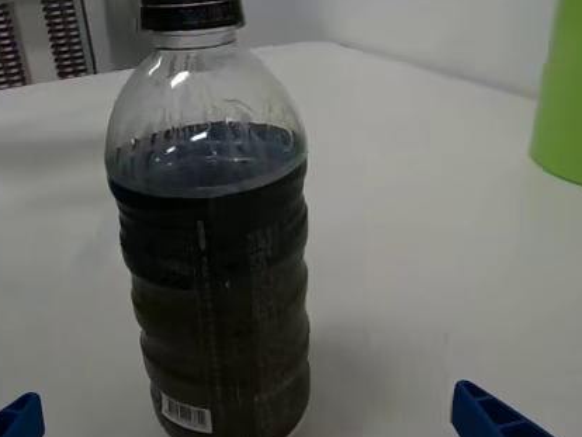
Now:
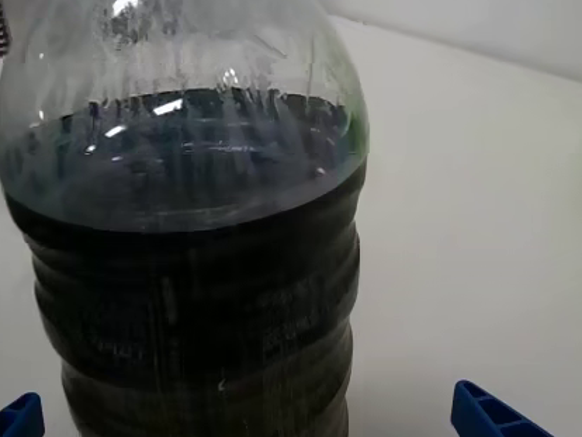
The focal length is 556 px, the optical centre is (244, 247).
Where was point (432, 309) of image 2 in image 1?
[385, 277]
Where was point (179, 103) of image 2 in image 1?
[204, 134]
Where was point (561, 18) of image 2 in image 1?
[515, 45]
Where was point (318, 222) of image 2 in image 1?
[276, 194]
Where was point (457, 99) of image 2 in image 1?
[426, 115]
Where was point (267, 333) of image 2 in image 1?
[251, 255]
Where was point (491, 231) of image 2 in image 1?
[438, 221]
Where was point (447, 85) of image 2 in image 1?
[419, 103]
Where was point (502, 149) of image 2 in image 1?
[457, 157]
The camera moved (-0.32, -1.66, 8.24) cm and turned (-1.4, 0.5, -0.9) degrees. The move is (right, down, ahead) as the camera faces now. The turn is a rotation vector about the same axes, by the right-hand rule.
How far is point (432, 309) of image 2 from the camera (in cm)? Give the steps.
Match in image 1: (385, 277)
Lens distortion: small
With the camera's turn undone = (385, 277) rotated by (1.4, -0.5, 0.9) degrees = (379, 266)
Disparity in x = 379 - 432 = -53 px
Pixels from centre = 379 - 244 = 135 px
Depth = (focal length * move right - pixels from centre * move ahead) / disparity = (556 * (-0.32) - 135 * 8.24) / (-53) = (-177.92 - 1112.4) / (-53) = -1290.32 / (-53) = 24.3 cm
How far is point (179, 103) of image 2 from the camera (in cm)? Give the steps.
Match in image 1: (204, 134)
Lens distortion: small
With the camera's turn undone = (204, 134) rotated by (1.4, -0.5, 0.9) degrees = (201, 119)
Disparity in x = 201 - 179 = 22 px
Pixels from centre = 201 - 244 = -43 px
Depth = (focal length * move right - pixels from centre * move ahead) / disparity = (556 * (-0.32) - (-43) * 8.24) / 22 = (-177.92 - (-354.32)) / 22 = 176.4 / 22 = 8.0 cm
